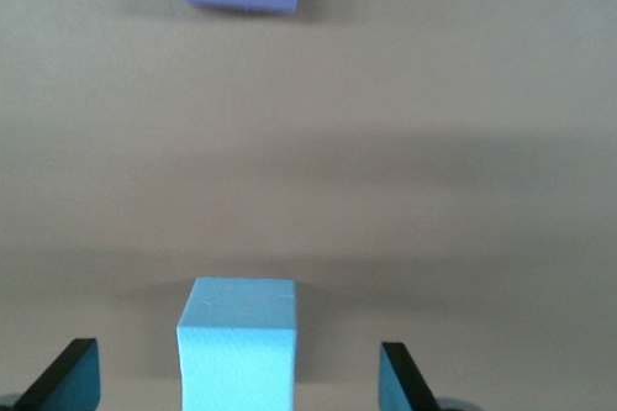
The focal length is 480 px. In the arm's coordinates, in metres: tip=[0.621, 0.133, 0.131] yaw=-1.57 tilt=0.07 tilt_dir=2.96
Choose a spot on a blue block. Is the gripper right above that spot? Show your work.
Blue block: pixel (236, 330)
Going straight down, the gripper lands at: (258, 236)
Error right in the picture ≈ -0.010 m
Error up in the picture ≈ -0.029 m
Picture right, in the arm's axes = (cos(yaw), sin(yaw)) = (cos(-1.57), sin(-1.57)) = (0.001, -1.000)
Picture up, in the arm's axes = (-sin(yaw), cos(yaw)) = (1.000, 0.001)
Move = error right × picture right + error up × picture up = -0.010 × (0.001, -1.000) + (-0.029) × (1.000, 0.001) = (-0.029, 0.010) m
Target = tip + move = (0.621, 0.133) + (-0.029, 0.010) = (0.592, 0.143) m
Length of the move = √((-0.029)² + 0.010²) = 0.031 m
Lined up (within 0.02 m)? 0.031 ≥ 0.02, so no
